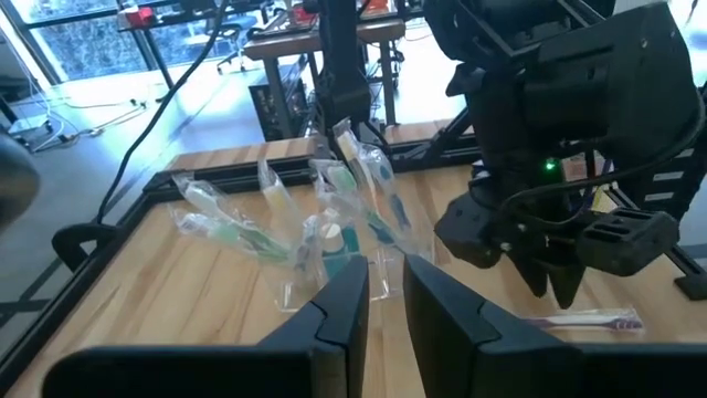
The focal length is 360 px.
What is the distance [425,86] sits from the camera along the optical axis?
10.304 ft

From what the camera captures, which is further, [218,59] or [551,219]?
[218,59]

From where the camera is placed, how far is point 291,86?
91.64 inches

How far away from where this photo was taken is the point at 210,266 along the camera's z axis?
0.488 metres

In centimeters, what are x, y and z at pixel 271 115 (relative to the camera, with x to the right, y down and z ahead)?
(-56.4, -57.9, 238.4)

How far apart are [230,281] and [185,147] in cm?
273.3

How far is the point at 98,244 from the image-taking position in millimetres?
538

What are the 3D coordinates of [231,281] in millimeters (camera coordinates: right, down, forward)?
(-160, 102, 461)

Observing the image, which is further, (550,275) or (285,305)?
(285,305)

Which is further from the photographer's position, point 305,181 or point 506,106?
point 305,181

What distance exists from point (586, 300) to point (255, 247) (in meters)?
0.338

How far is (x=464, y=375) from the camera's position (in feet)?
0.206

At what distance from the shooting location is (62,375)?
1.36 inches

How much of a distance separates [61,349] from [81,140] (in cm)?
384.7

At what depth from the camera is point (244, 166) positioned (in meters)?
0.677

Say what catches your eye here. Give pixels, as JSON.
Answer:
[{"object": "small clear cup", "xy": [380, 271]}]

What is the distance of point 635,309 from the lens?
1.141 feet

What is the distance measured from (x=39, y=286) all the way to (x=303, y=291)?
6.825ft
